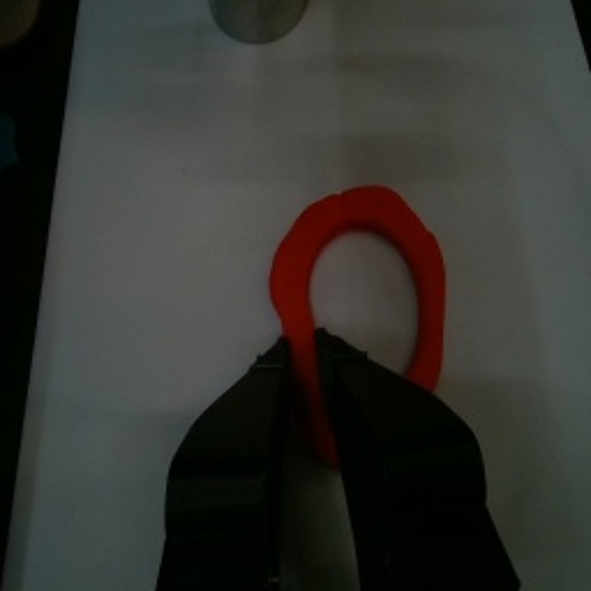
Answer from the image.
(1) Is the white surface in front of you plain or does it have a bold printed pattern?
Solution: Plain, no bold pattern
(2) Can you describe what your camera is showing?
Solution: A dim view of black gripper jaws pinching one side of a red loop-shaped object over a white surface, with a greyish rounded object at the top edge.
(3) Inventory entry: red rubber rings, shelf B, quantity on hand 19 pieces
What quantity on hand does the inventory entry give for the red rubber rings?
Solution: The entry lists 19 pieces on hand.
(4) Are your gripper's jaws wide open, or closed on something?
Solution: Closed on something
(5) Compute the depth of the white board at pixel <162, 232> in camera coordinates.
Solution: The depth of the white board at pixel <162, 232> is 0.158 m.
(6) In this picture, how far from the camera is the spot at <222, 485>?
Solution: The spot at <222, 485> is at a depth of 0.071 m.
